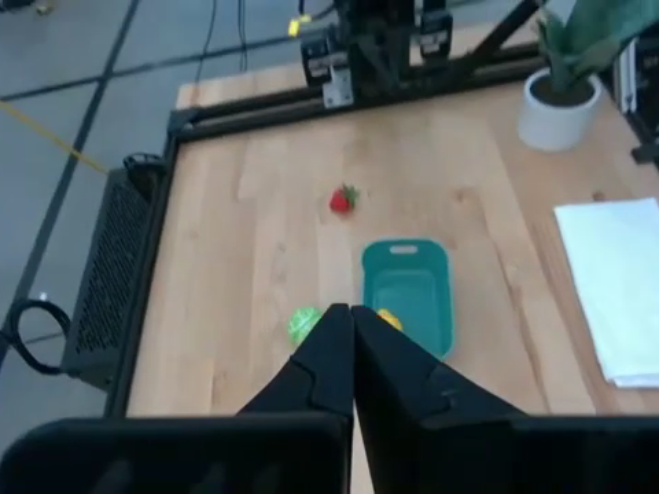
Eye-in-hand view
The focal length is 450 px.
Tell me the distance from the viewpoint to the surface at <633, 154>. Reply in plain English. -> The surface at <633, 154> has a depth from the camera of 25.1 in.
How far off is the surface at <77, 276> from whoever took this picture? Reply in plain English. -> The estimated depth of the surface at <77, 276> from the camera is 74.3 in.
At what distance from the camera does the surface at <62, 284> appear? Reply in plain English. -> The z-distance from the camera to the surface at <62, 284> is 73.8 in.
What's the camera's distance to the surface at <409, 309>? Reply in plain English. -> Along the camera's viewing axis, the surface at <409, 309> is 22.2 in out.
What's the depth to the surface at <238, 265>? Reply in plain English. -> The surface at <238, 265> lies at roughly 25.6 in from the camera.
